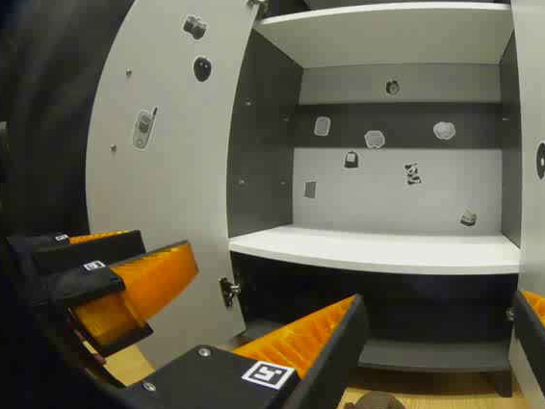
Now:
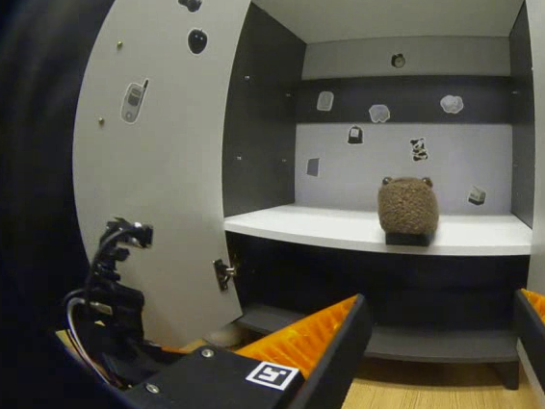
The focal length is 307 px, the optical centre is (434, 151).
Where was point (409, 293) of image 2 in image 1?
[402, 303]
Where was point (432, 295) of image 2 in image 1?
[422, 305]
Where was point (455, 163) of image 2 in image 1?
[448, 186]
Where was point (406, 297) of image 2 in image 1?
[400, 306]
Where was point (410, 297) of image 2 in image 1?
[403, 306]
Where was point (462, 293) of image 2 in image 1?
[448, 303]
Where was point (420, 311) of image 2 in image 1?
[412, 318]
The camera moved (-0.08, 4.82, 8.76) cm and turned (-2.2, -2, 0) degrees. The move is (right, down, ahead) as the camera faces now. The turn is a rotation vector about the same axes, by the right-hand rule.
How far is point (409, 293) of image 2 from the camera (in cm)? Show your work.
Match in image 1: (402, 303)
Lens distortion: too large to triangulate
Estimated depth ≈ 52.9 cm
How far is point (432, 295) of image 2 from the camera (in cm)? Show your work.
Match in image 1: (422, 305)
Lens distortion: too large to triangulate
Estimated depth ≈ 52.3 cm
